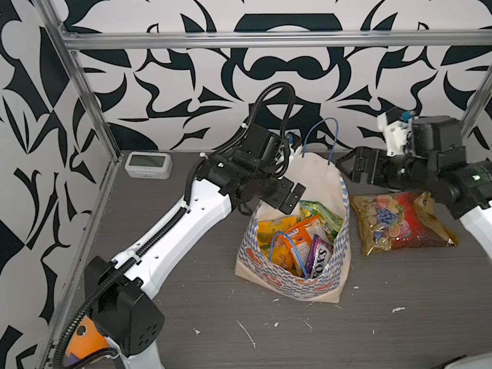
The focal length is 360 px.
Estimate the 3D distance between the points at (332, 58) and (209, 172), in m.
0.642
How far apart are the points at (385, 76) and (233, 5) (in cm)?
48.5
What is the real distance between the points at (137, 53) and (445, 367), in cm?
105.1
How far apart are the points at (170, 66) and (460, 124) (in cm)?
80.0
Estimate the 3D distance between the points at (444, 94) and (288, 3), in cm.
57.1
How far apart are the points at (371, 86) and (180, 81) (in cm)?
58.2
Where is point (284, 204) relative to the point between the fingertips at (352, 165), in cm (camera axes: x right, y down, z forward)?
-14.1, 7.9, -0.8
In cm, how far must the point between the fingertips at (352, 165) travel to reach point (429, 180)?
21.3
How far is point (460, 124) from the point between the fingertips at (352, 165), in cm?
24.0
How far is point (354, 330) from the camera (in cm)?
85.6
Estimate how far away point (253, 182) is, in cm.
58.0
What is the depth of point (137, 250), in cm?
46.5
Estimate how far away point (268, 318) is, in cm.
87.4
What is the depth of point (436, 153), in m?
0.529
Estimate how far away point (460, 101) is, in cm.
113.2
